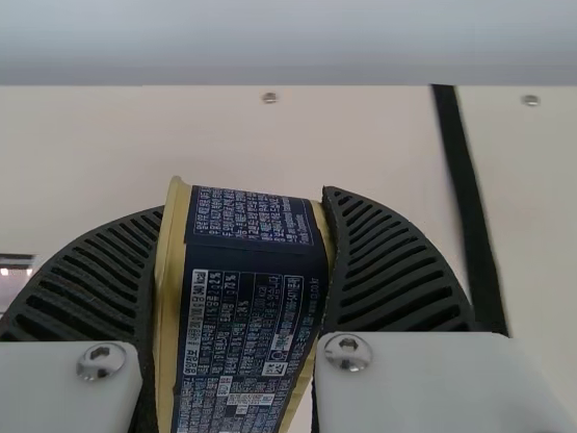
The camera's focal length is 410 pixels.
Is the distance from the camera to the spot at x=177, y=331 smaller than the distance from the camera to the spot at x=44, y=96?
Yes.
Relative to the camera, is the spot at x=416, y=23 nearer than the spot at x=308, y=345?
No.
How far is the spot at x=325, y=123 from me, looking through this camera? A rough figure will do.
401 mm.
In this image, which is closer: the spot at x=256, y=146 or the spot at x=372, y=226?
The spot at x=372, y=226.
